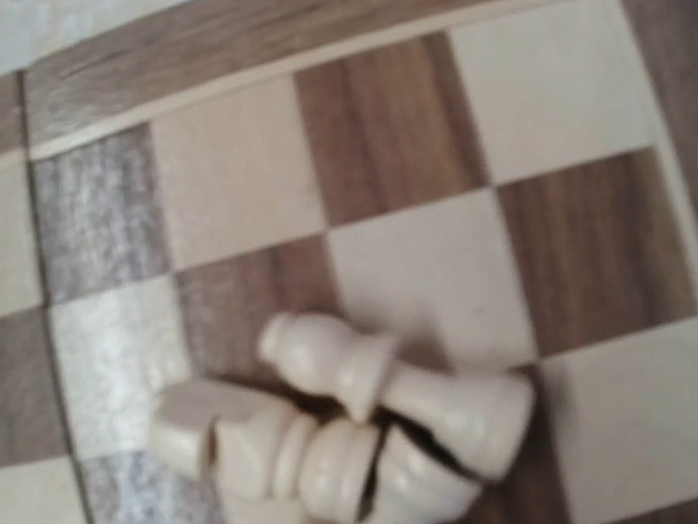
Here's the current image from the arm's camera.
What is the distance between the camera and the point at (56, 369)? 0.109 m.
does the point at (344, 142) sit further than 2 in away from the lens Yes.
